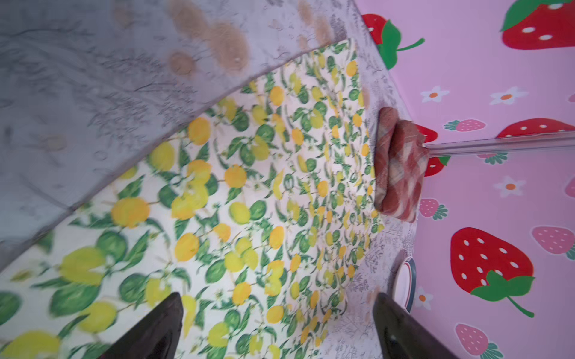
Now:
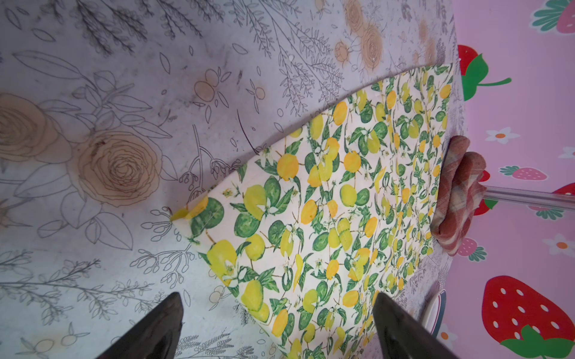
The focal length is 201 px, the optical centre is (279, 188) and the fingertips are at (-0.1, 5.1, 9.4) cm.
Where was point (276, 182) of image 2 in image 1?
[117, 234]
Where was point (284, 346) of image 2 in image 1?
out of view
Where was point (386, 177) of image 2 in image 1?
[288, 179]
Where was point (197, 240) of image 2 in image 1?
out of view
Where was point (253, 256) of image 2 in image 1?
[98, 327]
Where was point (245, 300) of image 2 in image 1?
out of view
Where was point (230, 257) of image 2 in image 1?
[46, 346]
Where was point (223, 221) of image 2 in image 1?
[23, 311]
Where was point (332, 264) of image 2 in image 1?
[240, 288]
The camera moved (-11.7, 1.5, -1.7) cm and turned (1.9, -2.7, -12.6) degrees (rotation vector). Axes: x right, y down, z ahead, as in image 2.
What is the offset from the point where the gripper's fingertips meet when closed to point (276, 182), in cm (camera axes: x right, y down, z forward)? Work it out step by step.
In image 1: (117, 234)
Lens distortion: small
With the camera's turn undone = (117, 234) rotated by (-1.9, 2.7, 12.6) degrees = (125, 205)
Shift in x = 125 - 276 = -151 px
Pixels from centre = 125 - 279 = -154 px
Depth = (focal length × move right - pixels from centre × move ahead) / shift = (201 × (-11.7) - (-154) × (-1.7)) / (-151) = (-2351.7 - 261.8) / (-151) = -2613.5 / (-151) = 17.3 cm
Right of the camera = (x - centre x) × depth / focal length = (276 - 279) × 17.3 / 201 = -0.3 cm
Down from the camera = (y - centre y) × depth / focal length = (182 - 188) × 17.3 / 201 = -0.5 cm
Offset = (right, down, depth) - fingertips = (-0.3, -0.5, 17.3) - (-0.1, 5.1, 9.4) = (-0.2, -5.6, 7.9) cm
Would the fingertips close on that exact spot? no
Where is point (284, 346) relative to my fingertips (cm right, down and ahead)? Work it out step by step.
In image 1: out of view, so can't triangulate
Depth by eye ≈ 19.0 cm
Right of the camera ≈ 0.5 cm
Down from the camera ≈ 14.0 cm
Offset = (right, down, depth) - fingertips = (0.5, 14.0, 19.0) - (-0.1, 5.1, 9.4) = (0.6, 8.9, 9.6) cm
Would the fingertips close on that exact spot? no
